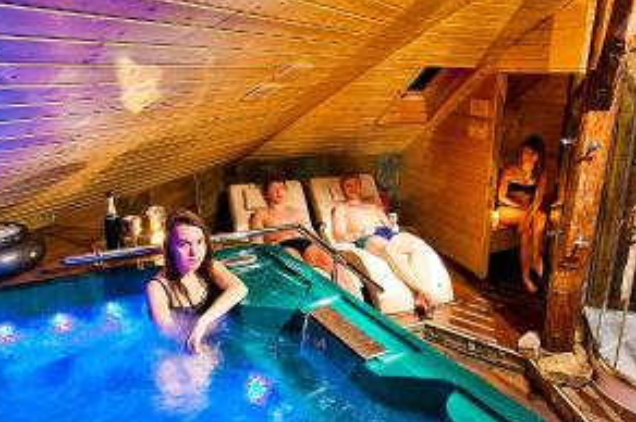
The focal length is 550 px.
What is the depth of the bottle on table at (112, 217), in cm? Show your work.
Endpoints: (110, 192), (114, 249)
Actual size ≈ 37.5 cm
Size in the image = sqrt((114 - 110)^2 + (249 - 192)^2) = 57 px
Depth = focal length * actual size / size in the image = 550 * 37.5 / 57 = 361.8 cm
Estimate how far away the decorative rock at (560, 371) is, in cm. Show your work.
Endpoints: (536, 367), (592, 368)
Actual size ≈ 37.3 cm
Size in the image = sqrt((592 - 536)^2 + (368 - 367)^2) = 56 px
Depth = focal length * actual size / size in the image = 550 * 37.3 / 56 = 366.3 cm
